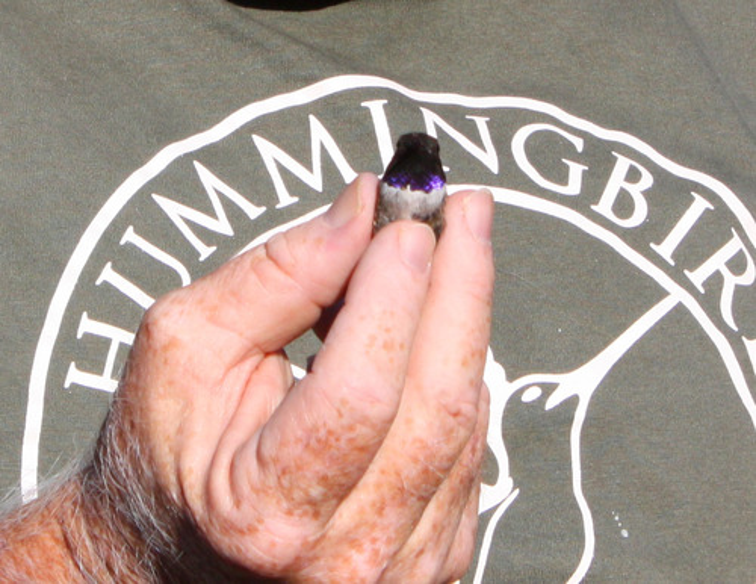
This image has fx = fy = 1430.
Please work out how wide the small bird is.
25 mm or so.

